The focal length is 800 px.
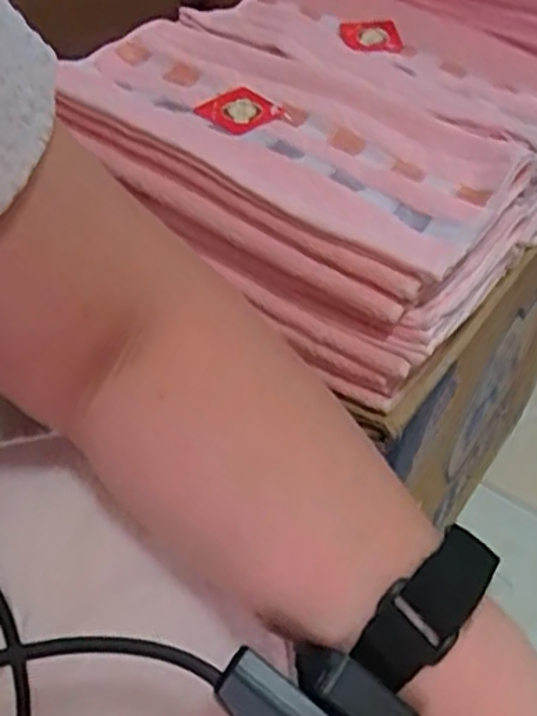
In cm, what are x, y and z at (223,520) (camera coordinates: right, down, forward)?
(-1.5, 5.5, 27.9)

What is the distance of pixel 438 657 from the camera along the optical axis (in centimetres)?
25.9

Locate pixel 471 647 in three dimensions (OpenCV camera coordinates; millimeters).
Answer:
(66, 93, 262)

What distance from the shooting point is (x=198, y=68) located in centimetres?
60.0

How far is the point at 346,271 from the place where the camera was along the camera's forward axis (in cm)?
45.7

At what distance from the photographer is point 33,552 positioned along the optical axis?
322 millimetres

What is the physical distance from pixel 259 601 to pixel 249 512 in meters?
0.030

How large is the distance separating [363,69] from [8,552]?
0.472m

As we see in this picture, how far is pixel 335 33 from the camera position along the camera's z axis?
0.686 metres

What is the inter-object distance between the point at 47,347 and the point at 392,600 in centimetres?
14.1

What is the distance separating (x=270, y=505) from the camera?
27.4 centimetres

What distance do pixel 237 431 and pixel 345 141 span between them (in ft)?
1.094

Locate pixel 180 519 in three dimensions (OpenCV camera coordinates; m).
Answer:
(-0.030, 0.056, 0.289)

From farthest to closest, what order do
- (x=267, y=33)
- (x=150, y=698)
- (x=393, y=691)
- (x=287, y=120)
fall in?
(x=267, y=33)
(x=287, y=120)
(x=150, y=698)
(x=393, y=691)

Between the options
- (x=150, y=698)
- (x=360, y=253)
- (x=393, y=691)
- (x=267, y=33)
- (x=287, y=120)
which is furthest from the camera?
(x=267, y=33)

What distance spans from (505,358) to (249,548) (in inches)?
21.37

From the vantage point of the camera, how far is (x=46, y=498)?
0.332m

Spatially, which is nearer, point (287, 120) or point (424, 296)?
point (424, 296)

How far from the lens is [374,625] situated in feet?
0.860

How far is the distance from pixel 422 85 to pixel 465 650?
47.6cm

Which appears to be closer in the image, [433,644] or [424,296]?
[433,644]

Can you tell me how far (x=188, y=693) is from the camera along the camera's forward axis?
31.5 cm

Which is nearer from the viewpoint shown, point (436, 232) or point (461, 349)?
point (436, 232)
